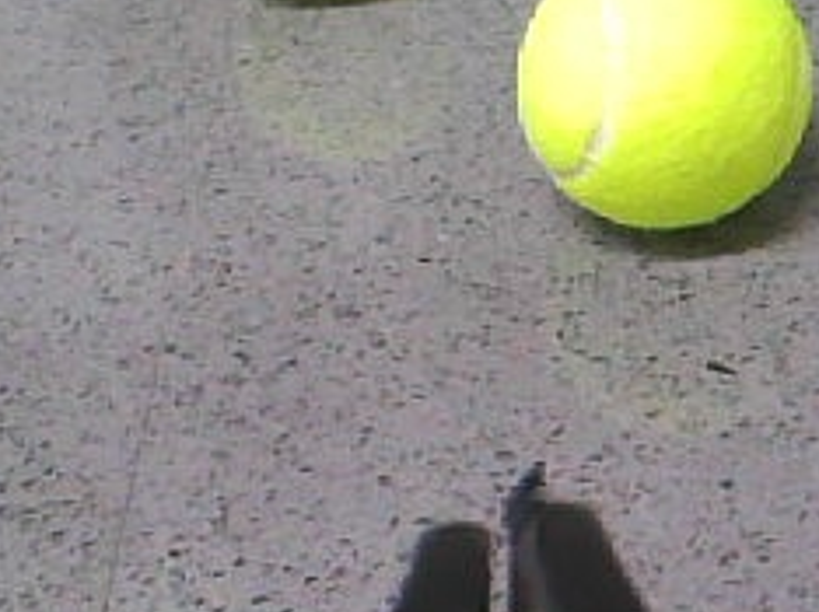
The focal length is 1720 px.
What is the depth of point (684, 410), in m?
0.35
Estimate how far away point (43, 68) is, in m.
0.50
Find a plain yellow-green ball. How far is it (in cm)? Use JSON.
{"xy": [666, 75], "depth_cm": 36.7}
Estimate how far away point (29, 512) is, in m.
0.35
